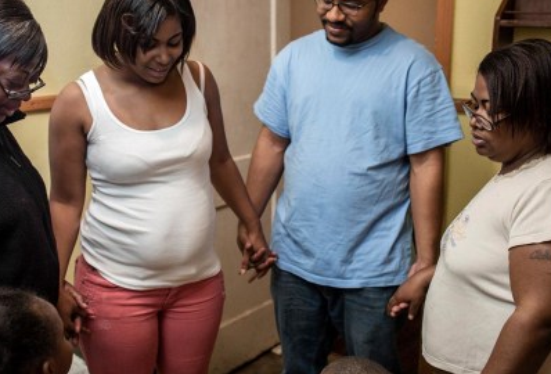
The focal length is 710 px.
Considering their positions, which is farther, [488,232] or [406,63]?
[406,63]

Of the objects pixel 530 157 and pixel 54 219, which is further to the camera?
pixel 54 219

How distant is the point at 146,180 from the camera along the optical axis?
65.1 inches

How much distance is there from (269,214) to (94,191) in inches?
53.6

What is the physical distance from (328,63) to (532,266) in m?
0.91

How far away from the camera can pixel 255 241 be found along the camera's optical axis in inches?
78.2

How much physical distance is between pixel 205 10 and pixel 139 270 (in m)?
1.23

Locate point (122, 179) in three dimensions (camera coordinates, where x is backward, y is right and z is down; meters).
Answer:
(-1.63, -0.35, -0.02)

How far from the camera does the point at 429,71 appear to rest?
71.2 inches

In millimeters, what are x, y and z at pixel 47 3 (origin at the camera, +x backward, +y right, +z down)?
(-2193, -703, -567)

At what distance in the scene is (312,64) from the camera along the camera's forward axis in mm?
1921

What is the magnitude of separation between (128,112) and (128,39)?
0.17 m

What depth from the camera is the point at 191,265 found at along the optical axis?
1.73 metres

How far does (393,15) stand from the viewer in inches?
131

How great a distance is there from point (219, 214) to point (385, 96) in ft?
3.74

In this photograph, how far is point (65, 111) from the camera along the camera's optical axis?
159 cm

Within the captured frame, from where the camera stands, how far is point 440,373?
1.40 m

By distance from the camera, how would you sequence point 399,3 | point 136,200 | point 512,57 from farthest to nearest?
1. point 399,3
2. point 136,200
3. point 512,57

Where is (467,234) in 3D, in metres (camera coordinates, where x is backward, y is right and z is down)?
(-1.30, 0.35, 0.09)

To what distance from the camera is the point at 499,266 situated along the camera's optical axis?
1239mm

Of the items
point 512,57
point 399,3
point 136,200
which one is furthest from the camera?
point 399,3

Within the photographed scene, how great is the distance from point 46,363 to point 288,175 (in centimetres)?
101
